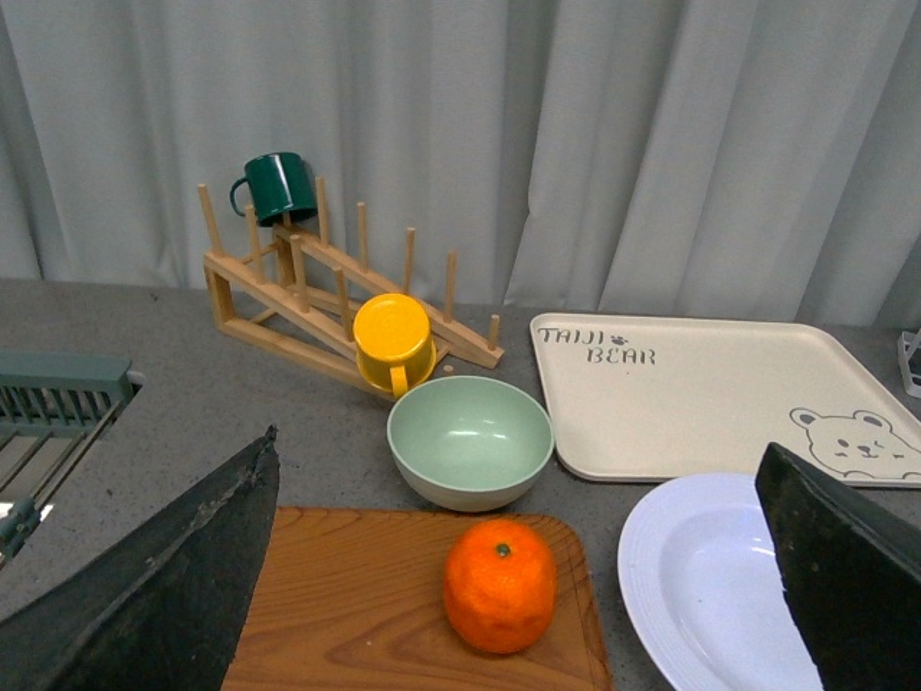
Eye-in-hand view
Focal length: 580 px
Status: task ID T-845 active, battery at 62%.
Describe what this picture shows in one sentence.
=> A robot gripper's dark fingers frame a grey tabletop holding a wooden rack with two mugs, a bowl, an orange fruit on a wooden board, a white plate and a cream tray, with a grey curtain behind.
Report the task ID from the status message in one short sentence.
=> The task ID is T-845.
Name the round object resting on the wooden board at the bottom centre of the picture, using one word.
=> Orange
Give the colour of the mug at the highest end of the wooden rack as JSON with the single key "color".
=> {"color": "green"}
I wonder which is closer to the gripper fingertips, the orange seen at x=500, y=585 or the plate seen at x=705, y=590.
=> orange
